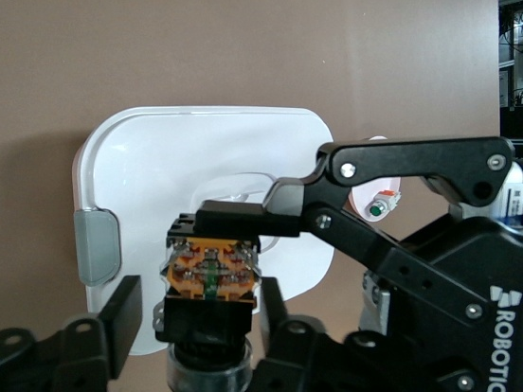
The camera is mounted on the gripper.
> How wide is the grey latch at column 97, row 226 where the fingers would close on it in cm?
Around 3.4 cm across.
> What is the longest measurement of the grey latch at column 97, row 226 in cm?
Around 6.3 cm long.
